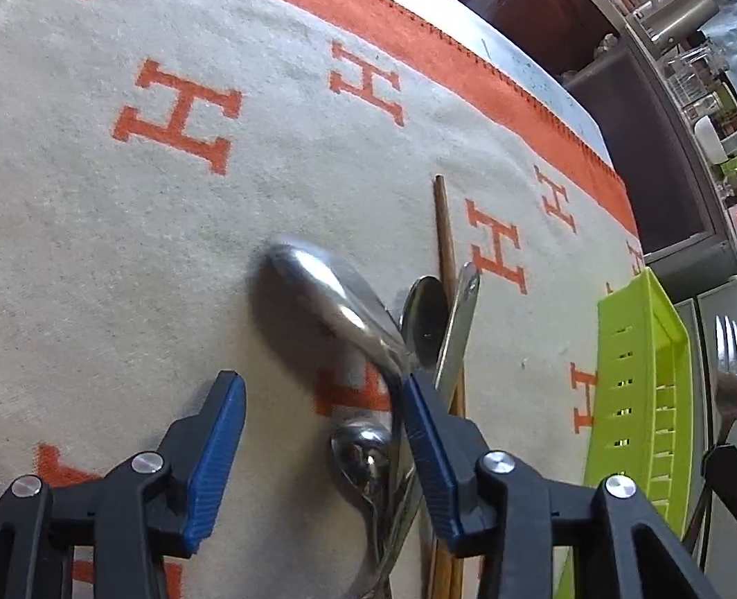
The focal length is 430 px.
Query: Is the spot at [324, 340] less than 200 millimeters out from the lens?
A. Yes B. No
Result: A
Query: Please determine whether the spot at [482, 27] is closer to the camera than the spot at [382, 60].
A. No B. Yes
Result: A
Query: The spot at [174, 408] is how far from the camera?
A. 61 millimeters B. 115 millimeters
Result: B
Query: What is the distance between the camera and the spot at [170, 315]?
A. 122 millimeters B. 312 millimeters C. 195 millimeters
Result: A
